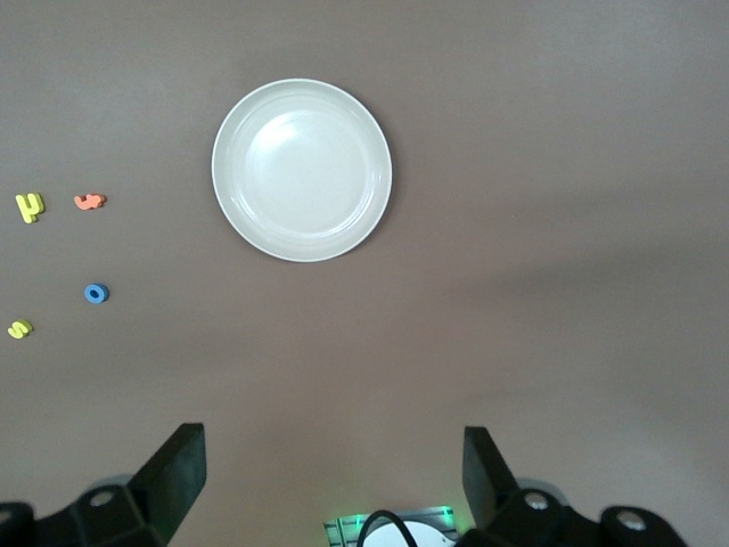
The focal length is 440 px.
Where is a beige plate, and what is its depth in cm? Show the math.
Pixel: (302, 169)
Edges: (301, 79), (301, 261)
Size in the image = 261 - 79 = 182 px
True size ≈ 20.0 cm
Distance from the camera = focal length * true size / size in the image = 440 * 20.0 / 182 = 48.4 cm
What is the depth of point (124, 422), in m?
0.620
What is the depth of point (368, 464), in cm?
63.5
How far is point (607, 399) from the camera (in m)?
0.595
